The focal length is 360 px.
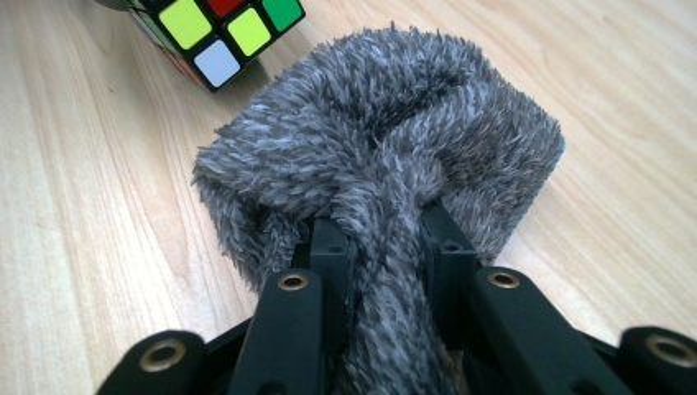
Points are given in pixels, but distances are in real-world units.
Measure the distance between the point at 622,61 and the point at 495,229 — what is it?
7.12 inches

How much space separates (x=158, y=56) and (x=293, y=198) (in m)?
0.17

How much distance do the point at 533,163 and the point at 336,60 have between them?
7.6 cm

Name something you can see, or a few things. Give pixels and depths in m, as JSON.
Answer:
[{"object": "grey fuzzy cloth", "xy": [387, 132], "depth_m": 0.097}, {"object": "cube", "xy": [217, 28], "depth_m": 0.146}]

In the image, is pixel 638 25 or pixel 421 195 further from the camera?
pixel 638 25

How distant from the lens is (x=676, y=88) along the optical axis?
0.691ft

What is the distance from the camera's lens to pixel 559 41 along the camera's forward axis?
22.5 centimetres

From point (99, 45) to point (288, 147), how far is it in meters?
0.19

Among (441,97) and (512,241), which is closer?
(441,97)

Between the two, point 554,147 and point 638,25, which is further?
point 638,25

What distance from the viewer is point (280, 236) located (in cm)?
9.3

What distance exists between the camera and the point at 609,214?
167mm

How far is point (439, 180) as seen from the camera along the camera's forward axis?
95 mm

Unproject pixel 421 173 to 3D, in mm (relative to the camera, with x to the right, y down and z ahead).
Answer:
(19, -6, 92)

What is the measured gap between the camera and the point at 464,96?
98 millimetres

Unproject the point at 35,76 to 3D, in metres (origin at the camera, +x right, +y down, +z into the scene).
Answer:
(-0.166, -0.064, 0.188)

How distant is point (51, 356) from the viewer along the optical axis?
5.01 inches

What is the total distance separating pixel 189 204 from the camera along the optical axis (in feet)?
0.52
